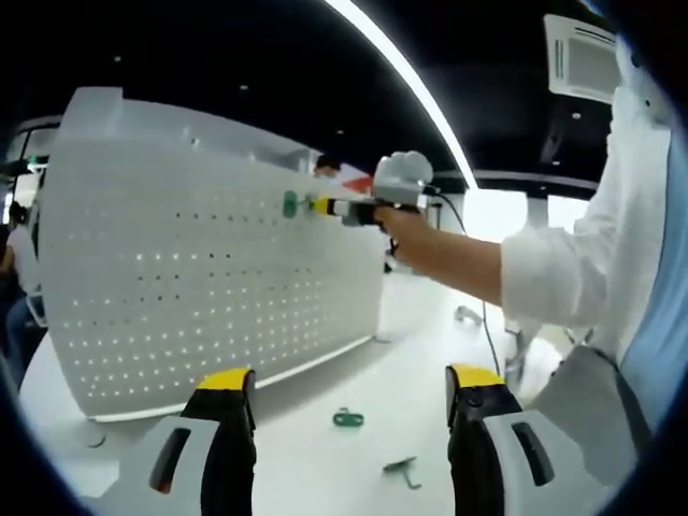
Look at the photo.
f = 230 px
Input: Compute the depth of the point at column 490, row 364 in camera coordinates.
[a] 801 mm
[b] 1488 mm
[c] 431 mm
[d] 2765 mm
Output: c
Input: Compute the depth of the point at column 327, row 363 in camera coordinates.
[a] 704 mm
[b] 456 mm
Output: b
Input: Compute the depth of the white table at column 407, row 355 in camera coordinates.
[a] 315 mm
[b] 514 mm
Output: b
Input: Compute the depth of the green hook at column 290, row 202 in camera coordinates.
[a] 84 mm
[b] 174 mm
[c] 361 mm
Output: c
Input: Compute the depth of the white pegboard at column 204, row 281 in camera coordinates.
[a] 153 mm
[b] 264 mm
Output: b
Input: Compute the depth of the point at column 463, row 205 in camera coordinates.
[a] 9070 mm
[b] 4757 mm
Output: b
